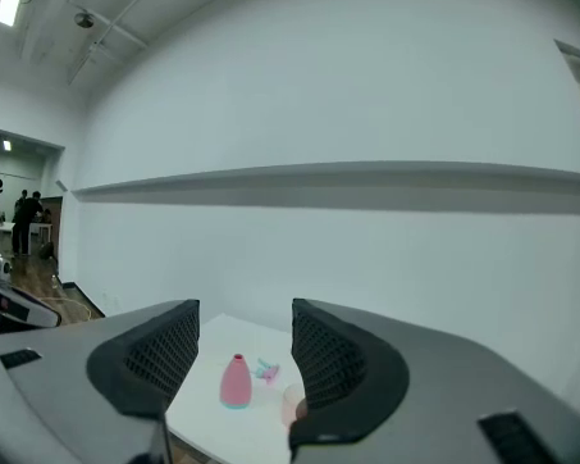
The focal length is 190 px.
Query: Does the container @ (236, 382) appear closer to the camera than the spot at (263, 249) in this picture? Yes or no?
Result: yes
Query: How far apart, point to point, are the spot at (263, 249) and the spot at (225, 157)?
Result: 0.472 m
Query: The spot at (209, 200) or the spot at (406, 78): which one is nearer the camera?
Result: the spot at (406, 78)
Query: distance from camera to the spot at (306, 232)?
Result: 0.868 m
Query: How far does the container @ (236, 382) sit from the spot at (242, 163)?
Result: 0.777 m
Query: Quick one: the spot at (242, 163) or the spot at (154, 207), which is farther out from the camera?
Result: the spot at (154, 207)
